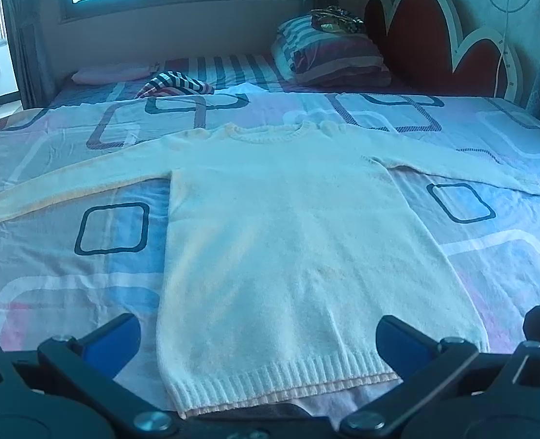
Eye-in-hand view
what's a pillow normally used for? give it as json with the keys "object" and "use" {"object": "pillow", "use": "resting your head on while sleeping"}
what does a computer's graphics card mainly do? renders images for the display
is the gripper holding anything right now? no, the grippers look empty and aren't holding anything.
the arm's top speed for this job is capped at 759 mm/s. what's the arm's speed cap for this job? the arm's speed is capped at 759 mm/s.
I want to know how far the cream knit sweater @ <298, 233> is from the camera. Approximately 48.1 cm.
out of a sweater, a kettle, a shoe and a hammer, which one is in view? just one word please sweater
